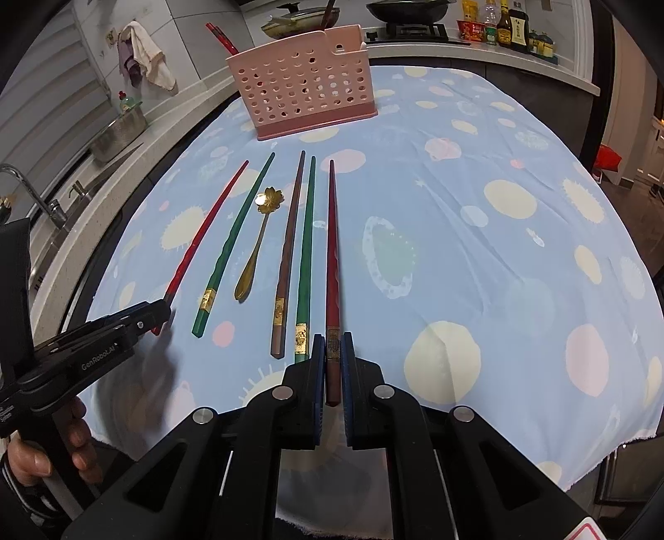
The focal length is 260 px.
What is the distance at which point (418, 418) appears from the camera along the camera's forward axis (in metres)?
0.064

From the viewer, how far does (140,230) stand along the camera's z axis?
0.930 feet

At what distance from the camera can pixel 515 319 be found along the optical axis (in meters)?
0.129

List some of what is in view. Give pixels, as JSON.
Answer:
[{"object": "faucet", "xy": [25, 187]}, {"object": "cloth", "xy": [145, 57]}, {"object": "lidded pan", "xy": [290, 23]}, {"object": "dark wok", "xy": [409, 10]}]

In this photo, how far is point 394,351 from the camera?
0.457ft

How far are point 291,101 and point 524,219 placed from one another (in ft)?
1.033

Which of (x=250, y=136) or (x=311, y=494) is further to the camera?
(x=250, y=136)

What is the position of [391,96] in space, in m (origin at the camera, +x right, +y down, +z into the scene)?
(0.098, -0.306, 0.344)

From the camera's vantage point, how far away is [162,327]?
0.184 meters

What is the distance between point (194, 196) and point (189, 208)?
26 mm

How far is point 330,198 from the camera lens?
0.222 meters

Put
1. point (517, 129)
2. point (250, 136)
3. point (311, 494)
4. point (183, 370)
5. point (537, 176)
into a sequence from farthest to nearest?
1. point (250, 136)
2. point (517, 129)
3. point (537, 176)
4. point (183, 370)
5. point (311, 494)

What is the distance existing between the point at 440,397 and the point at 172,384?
0.595ft

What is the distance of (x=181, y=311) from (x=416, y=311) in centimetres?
18.2

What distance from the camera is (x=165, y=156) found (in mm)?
418

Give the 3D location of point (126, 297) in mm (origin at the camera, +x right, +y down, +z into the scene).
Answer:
(-231, 21, 219)

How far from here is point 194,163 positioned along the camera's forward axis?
13.75 inches

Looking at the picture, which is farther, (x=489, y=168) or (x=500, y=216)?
(x=489, y=168)
